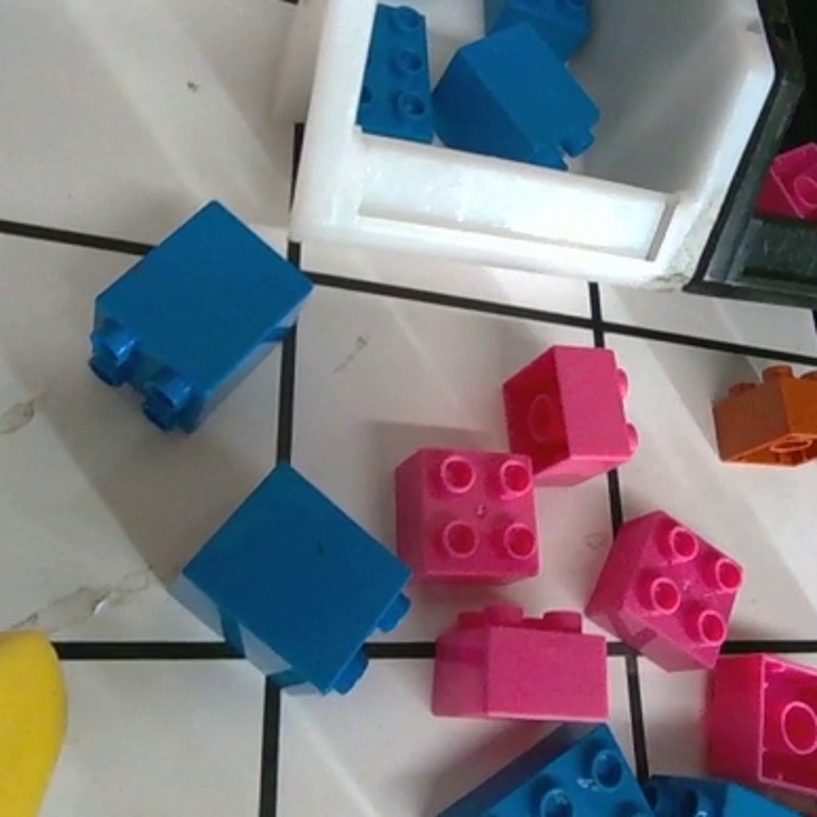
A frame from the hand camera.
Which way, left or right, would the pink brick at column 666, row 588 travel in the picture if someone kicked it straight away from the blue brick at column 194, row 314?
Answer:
right
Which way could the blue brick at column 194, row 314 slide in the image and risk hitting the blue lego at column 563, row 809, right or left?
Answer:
right
